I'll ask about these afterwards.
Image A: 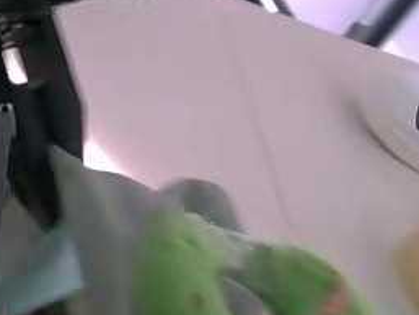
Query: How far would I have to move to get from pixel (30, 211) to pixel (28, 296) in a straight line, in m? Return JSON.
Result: {"result_m": 0.034}
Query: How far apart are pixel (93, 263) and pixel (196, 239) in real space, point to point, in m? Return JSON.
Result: {"result_m": 0.029}
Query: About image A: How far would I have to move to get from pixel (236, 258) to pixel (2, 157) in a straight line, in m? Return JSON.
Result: {"result_m": 0.093}
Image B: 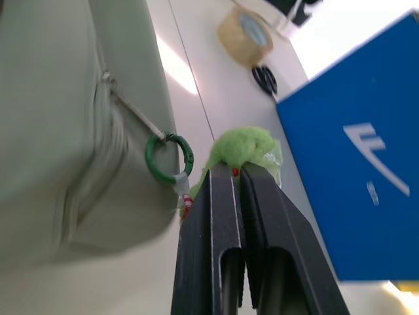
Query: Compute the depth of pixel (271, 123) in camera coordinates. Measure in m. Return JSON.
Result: {"result_m": 0.456}
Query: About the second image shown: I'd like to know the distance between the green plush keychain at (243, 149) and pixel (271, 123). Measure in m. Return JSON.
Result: {"result_m": 0.379}
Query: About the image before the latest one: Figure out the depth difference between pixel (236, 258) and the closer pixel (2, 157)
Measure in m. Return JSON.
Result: {"result_m": 0.080}
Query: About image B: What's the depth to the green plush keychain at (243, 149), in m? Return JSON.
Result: {"result_m": 0.094}
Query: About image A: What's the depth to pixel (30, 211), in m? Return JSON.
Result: {"result_m": 0.208}
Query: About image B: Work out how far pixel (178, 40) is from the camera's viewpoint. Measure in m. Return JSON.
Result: {"result_m": 0.383}
